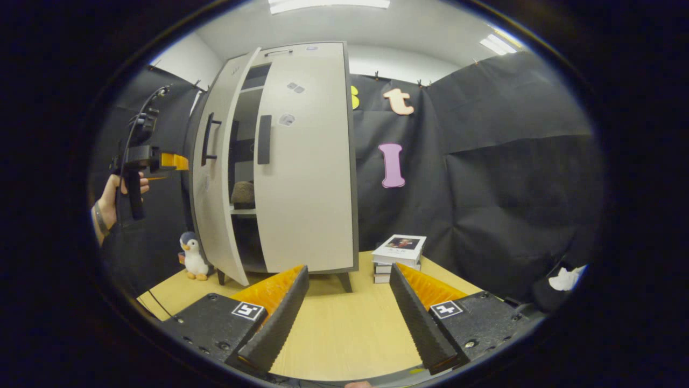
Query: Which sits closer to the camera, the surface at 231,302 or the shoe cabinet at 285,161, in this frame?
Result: the surface at 231,302
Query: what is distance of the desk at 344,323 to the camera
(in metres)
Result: 0.320 metres
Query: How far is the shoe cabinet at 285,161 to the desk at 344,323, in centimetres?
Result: 48.0 centimetres
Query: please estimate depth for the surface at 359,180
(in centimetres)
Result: 94.7 centimetres
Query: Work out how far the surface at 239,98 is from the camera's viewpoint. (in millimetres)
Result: 426 millimetres
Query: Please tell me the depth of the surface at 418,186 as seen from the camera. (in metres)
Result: 0.996 metres
